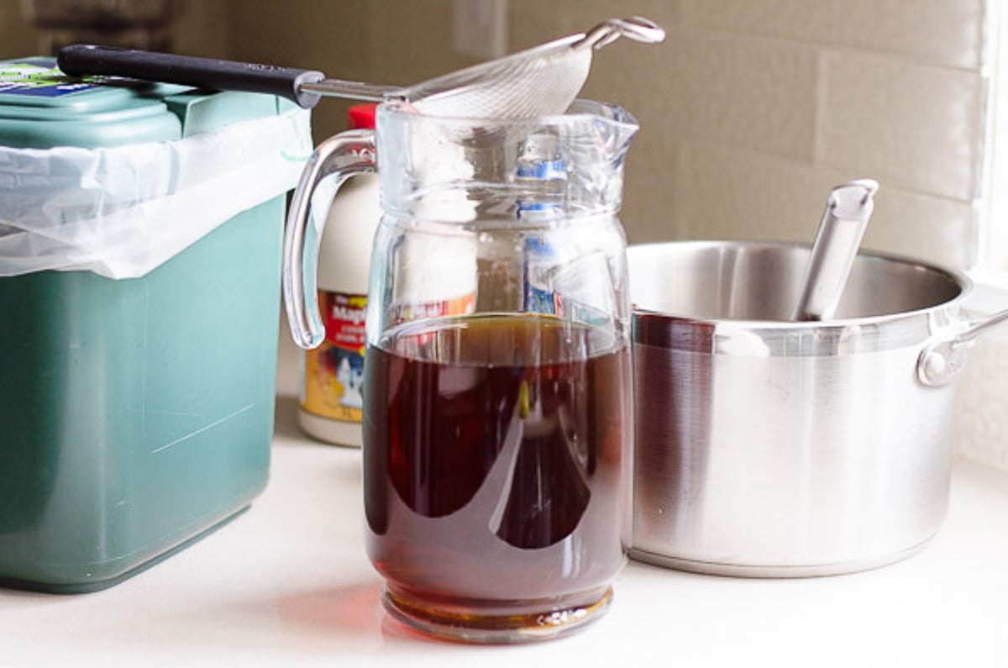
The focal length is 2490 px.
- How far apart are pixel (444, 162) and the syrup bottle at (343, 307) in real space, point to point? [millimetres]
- 283mm
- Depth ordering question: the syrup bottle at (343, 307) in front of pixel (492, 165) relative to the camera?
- no
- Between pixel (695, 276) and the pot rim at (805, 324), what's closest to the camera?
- the pot rim at (805, 324)
